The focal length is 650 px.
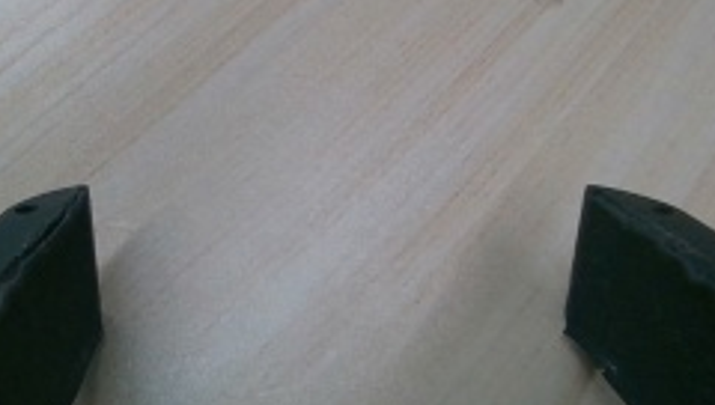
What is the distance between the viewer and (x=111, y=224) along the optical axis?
4.25 inches

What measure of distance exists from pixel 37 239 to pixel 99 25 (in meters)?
0.071

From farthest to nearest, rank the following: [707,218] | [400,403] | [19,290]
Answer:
[707,218], [400,403], [19,290]

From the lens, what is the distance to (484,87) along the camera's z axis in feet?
0.429

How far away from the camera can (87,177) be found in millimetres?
111

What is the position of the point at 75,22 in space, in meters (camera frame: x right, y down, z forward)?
(-0.059, -0.038, 0.127)

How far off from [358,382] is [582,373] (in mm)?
35

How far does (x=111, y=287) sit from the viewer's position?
103mm

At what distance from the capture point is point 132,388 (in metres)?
0.096

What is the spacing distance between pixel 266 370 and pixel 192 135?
0.046 meters

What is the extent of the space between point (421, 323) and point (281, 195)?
0.106ft

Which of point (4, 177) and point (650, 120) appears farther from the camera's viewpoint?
point (650, 120)

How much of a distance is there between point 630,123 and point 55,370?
4.34 inches

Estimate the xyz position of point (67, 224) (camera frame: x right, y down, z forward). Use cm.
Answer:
(-3.6, 0.3, 7.7)

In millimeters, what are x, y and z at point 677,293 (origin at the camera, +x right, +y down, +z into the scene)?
(34, 10, 75)

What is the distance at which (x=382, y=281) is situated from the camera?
0.359 ft

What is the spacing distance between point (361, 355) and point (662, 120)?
0.247 ft

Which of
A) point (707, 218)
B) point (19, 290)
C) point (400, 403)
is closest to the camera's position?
point (19, 290)

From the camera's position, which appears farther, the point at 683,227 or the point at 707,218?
the point at 707,218

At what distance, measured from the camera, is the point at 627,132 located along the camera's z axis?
0.129m

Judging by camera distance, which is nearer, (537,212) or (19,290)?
(19,290)

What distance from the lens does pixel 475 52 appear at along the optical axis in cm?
13.5

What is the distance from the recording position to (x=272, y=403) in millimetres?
98
